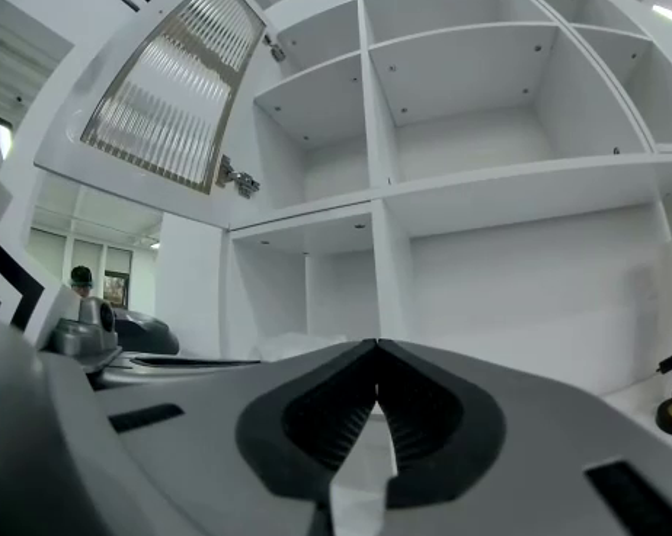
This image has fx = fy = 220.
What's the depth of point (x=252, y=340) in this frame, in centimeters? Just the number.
39.9

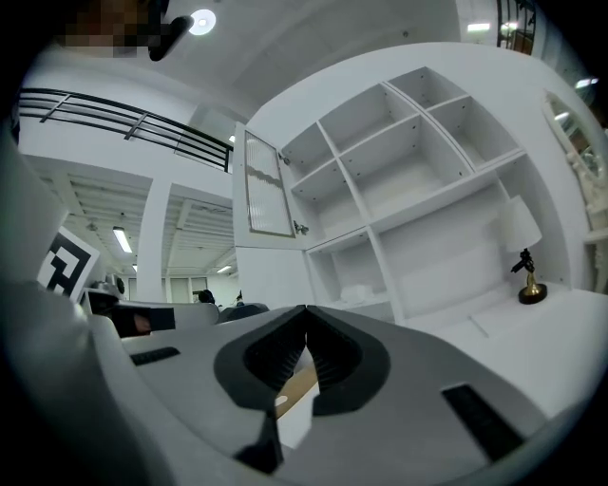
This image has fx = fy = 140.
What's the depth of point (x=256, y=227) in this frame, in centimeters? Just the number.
45.2

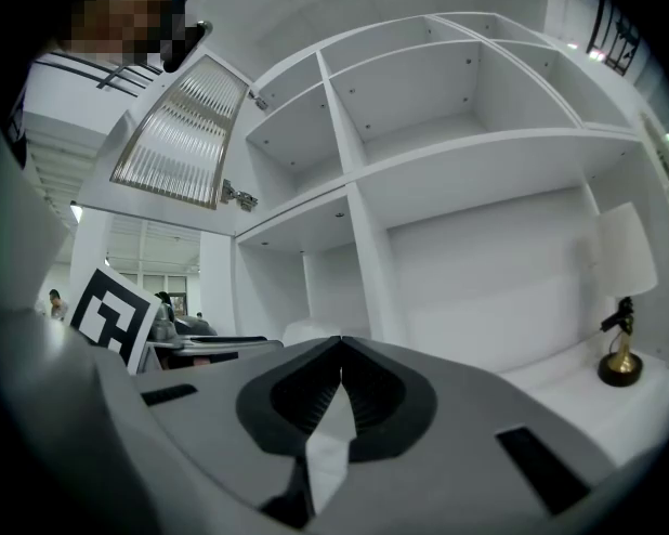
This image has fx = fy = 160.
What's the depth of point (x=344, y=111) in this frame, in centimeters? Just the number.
28.8

